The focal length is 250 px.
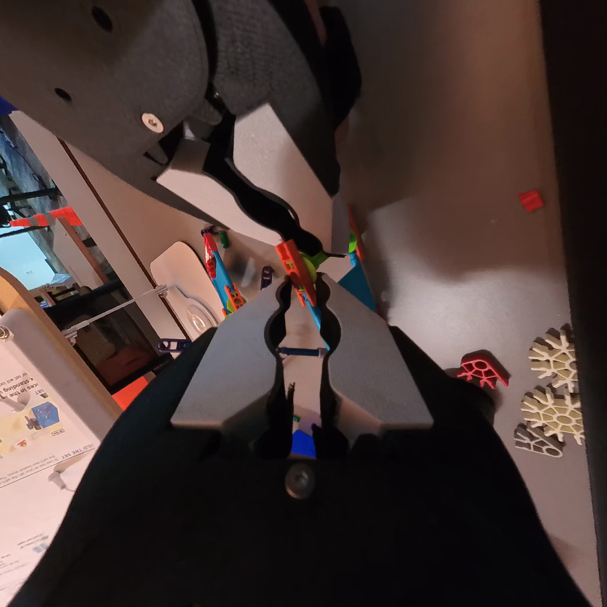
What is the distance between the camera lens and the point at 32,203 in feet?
13.846

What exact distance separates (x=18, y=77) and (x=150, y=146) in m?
0.031

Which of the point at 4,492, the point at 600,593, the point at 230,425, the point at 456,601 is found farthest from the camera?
the point at 4,492

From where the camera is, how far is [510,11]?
9.4cm

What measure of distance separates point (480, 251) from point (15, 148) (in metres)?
5.459

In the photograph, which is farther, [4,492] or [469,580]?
[4,492]

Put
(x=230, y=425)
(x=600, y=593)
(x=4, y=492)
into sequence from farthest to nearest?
(x=4, y=492) → (x=600, y=593) → (x=230, y=425)

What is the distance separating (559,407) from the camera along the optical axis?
147 millimetres

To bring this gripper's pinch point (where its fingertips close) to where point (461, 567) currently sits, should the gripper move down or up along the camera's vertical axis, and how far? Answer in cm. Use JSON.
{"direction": "down", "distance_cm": 5.6}

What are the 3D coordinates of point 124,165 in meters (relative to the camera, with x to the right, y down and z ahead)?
(-0.069, -0.053, 0.098)

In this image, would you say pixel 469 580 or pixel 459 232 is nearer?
pixel 469 580

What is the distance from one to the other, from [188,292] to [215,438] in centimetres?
35.2

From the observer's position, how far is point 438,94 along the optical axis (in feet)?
0.383

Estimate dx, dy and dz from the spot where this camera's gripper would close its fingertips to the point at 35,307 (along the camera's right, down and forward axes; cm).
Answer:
(-24.7, 1.9, 8.3)

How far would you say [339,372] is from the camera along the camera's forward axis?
76 millimetres

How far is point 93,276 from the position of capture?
144.2 cm

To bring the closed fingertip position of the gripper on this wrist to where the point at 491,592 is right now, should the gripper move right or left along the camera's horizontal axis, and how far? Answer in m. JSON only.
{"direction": "right", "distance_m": 0.027}

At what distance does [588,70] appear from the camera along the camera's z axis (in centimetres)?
8.2

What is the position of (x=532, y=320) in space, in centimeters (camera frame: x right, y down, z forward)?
(12.4, 0.9, 13.9)

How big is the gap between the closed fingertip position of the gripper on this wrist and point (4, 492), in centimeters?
41.5

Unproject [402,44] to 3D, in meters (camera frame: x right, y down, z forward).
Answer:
(0.045, -0.117, 0.115)

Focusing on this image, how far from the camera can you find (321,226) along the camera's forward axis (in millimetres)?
119

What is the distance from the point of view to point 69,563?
0.042 meters

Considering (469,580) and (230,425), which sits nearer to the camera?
(469,580)

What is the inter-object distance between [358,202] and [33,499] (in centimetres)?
45.8

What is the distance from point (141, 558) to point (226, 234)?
9.91 inches

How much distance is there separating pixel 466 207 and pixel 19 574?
24.10 inches
